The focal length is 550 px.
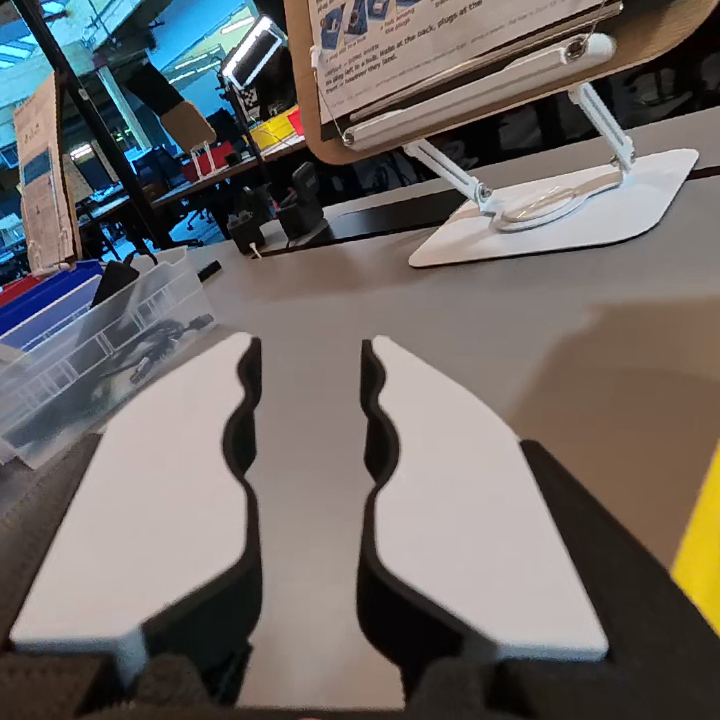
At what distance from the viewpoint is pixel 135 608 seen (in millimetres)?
64

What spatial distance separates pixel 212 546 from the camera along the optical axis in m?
0.073

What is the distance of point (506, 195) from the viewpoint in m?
0.609

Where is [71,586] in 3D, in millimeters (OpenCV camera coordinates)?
(-36, 28, 66)

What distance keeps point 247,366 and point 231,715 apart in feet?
0.237

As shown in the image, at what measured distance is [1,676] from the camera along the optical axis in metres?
0.056

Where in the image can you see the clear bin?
[96,355]

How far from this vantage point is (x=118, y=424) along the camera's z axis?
0.093 m

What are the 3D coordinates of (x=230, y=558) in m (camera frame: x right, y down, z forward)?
(-0.018, 0.026, 0.072)

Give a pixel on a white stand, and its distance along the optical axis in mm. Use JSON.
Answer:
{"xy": [547, 198], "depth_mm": 529}

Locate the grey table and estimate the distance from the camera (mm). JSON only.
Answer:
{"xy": [440, 319], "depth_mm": 449}

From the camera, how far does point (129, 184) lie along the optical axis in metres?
1.751

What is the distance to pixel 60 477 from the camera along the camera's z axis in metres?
0.081

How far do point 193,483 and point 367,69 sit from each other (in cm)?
46.4

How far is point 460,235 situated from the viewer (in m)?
0.575
